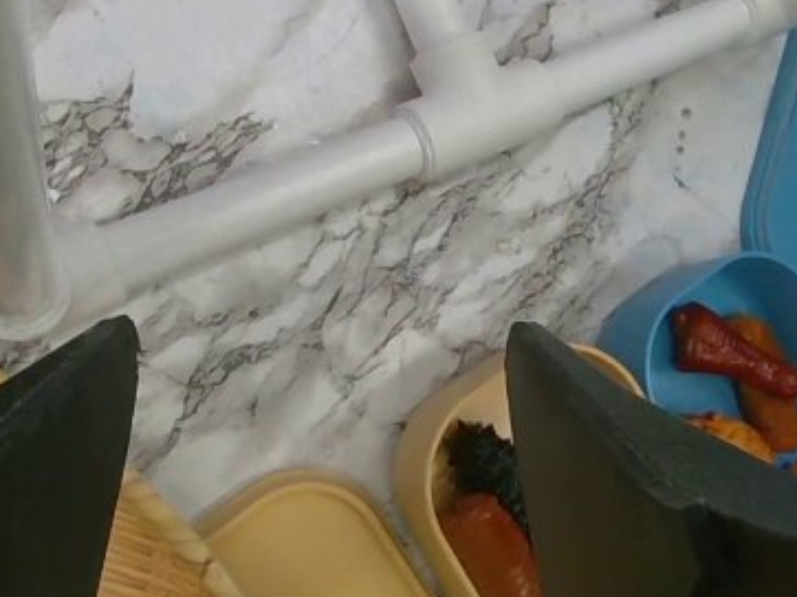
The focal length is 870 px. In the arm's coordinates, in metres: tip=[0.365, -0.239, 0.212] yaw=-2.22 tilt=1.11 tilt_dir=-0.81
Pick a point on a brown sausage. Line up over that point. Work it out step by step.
Brown sausage: at (492, 547)
Going straight down, the gripper lands at: (185, 383)
Error right in the picture ≈ 0.114 m
Error up in the picture ≈ -0.062 m
Picture right, in the arm's axes = (cos(yaw), sin(yaw)) = (cos(-2.22), sin(-2.22)) = (-0.605, -0.797)
Picture up, in the arm's axes = (-sin(yaw), cos(yaw)) = (0.797, -0.605)
Move = error right * picture right + error up * picture up = 0.114 * (-0.605, -0.797) + (-0.062) * (0.797, -0.605) = (-0.118, -0.053) m
New position = tip + move = (0.365, -0.239) + (-0.118, -0.053) = (0.247, -0.292) m
Length of the move = sqrt((-0.118)^2 + (-0.053)^2) = 0.129 m
Lined up already (within 0.02 m)? 0.129 >= 0.02, so no
